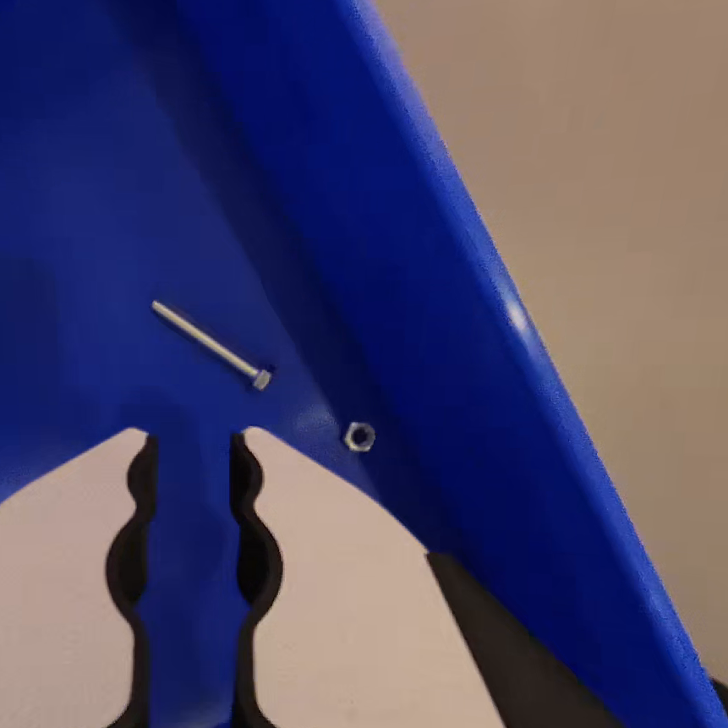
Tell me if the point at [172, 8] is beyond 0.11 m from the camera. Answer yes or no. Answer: Yes.
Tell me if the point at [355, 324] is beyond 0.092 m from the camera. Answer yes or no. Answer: Yes.
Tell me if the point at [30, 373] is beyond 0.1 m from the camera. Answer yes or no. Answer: Yes.
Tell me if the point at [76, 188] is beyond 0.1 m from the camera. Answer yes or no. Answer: Yes.
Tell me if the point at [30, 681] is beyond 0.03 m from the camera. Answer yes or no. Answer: Yes.
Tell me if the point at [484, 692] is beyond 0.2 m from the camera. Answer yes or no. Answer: No.
